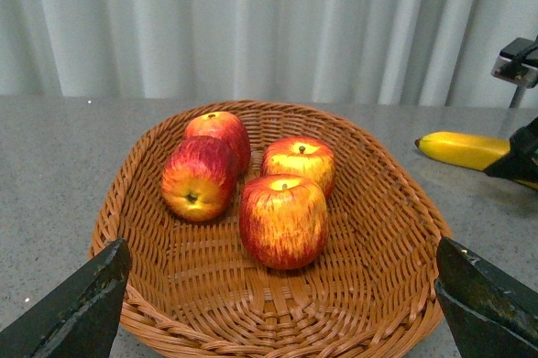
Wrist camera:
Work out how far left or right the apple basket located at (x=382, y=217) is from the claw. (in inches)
4.1 inches right

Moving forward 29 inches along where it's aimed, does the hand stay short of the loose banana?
no

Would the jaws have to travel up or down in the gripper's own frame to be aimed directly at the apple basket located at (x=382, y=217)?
down

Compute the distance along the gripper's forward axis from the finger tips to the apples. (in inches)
about 4.9 inches

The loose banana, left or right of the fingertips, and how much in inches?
10.3 inches right

